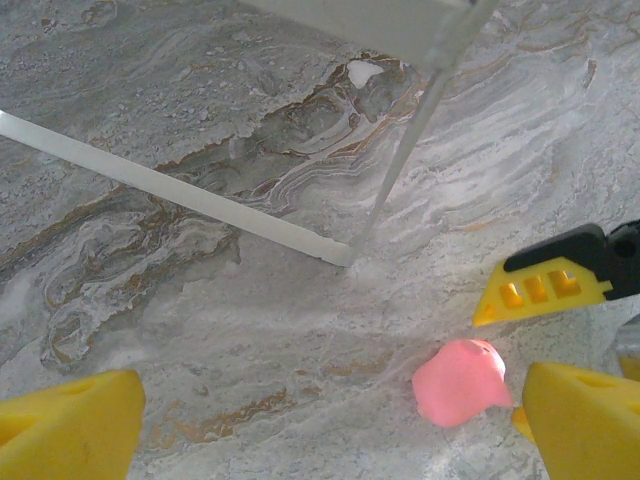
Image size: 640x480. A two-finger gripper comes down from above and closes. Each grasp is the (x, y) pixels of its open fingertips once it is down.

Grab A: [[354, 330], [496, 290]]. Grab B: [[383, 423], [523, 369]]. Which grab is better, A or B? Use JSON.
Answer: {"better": "B", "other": "misses"}

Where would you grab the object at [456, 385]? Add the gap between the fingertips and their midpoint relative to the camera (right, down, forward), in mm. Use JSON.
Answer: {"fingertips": [[442, 323], [464, 438]], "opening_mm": 53, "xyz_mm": [61, 66, 187]}

